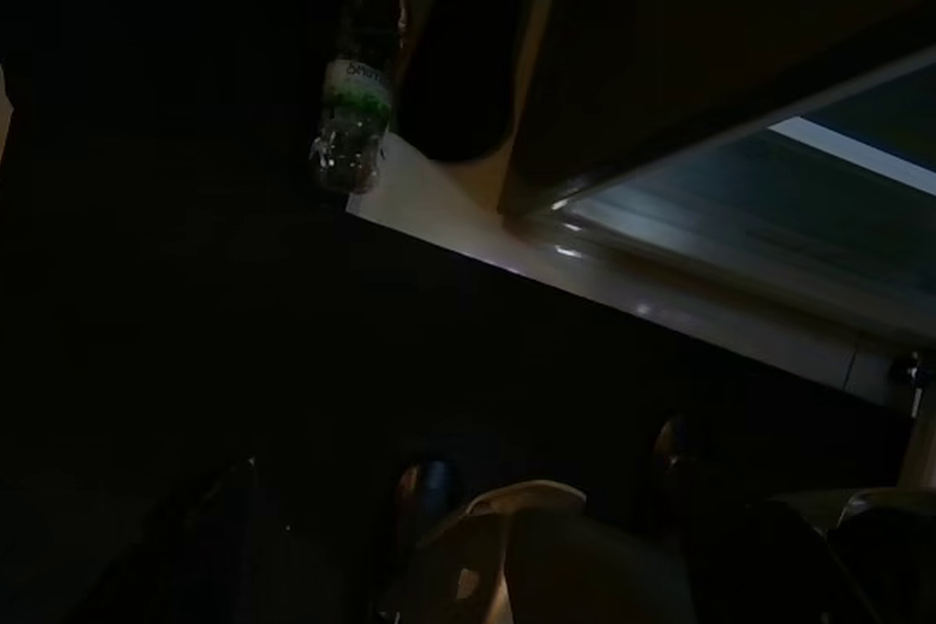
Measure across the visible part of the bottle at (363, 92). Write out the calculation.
True span ~ 4.8 cm
Endpoints: (325, 85), (391, 97)
Apparent span = sqrt((391 - 325)**2 + (97 - 85)**2) = 67 px
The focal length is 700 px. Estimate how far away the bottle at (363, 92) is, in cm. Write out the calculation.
Depth = focal length * true span / apparent span = 700 * 4.8 / 67 = 50.1 cm
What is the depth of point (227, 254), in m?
0.556
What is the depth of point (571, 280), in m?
0.618
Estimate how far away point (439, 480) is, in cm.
61.1
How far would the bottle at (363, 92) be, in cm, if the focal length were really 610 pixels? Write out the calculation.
Depth = focal length * true span / apparent span = 610 * 4.8 / 67 = 43.7 cm
